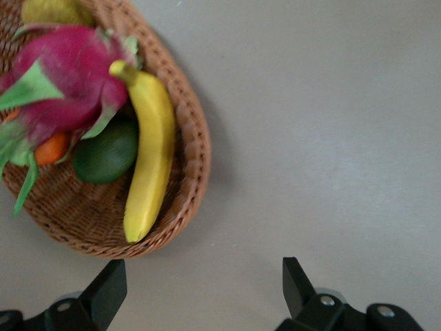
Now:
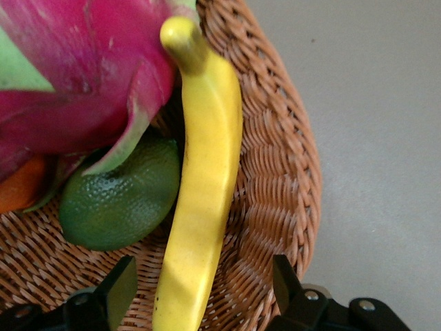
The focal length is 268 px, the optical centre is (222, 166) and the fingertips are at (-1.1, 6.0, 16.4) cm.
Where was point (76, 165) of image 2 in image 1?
[80, 136]
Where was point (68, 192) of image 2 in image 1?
[76, 151]
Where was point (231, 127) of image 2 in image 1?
[160, 112]
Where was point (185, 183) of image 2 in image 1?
[140, 144]
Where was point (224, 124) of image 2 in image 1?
[154, 111]
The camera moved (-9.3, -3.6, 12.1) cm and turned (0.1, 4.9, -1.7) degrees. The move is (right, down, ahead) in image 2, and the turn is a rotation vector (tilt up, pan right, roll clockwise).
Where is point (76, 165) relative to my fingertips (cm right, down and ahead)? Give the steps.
Same point in image 1: (80, 136)
Lens distortion: small
Without the rotation = (80, 136) rotated by (-0.1, -4.9, 1.7) degrees = (50, 130)
Shift in y = 130 − 165 = -35 px
Pixels from centre = 130 − 166 = -36 px
Depth = (focal length × move down − pixels from centre × move ahead) ÷ shift = (268 × (-3.6) − (-36) × 12.1) ÷ (-35) = (-964.8 − (-435.6)) ÷ (-35) = -529.2 ÷ (-35) = 15.1 cm
Right of the camera = (x − centre x) × depth ÷ focal length = (76 − 222) × 15.1 ÷ 268 = -8.2 cm
Down from the camera = (y − centre y) × depth ÷ focal length = (165 − 166) × 15.1 ÷ 268 = -0.1 cm
From the fingertips = (right, down, depth) − fingertips = (-8.2, -0.1, 15.1) − (-1.1, 6.0, 16.4) = (-7.1, -6.1, -1.3) cm
Is that point where the fingertips would close? no
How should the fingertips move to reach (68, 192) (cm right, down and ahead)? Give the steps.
Same point in image 1: (76, 151)
Lens distortion: small
Without the rotation = (76, 151) rotated by (-0.1, -4.9, 1.7) degrees = (45, 146)
Shift in y = 146 − 192 = -46 px
Pixels from centre = 146 − 166 = -20 px
Depth = (focal length × move down − pixels from centre × move ahead) ÷ shift = (268 × (-3.6) − (-20) × 12.1) ÷ (-46) = (-964.8 − (-242)) ÷ (-46) = -722.8 ÷ (-46) = 15.7 cm
Right of the camera = (x − centre x) × depth ÷ focal length = (68 − 222) × 15.7 ÷ 268 = -9.0 cm
Down from the camera = (y − centre y) × depth ÷ focal length = (192 − 166) × 15.7 ÷ 268 = 1.5 cm
From the fingertips = (right, down, depth) − fingertips = (-9.0, 1.5, 15.7) − (-1.1, 6.0, 16.4) = (-7.9, -4.5, -0.7) cm
Is that point where the fingertips would close? no
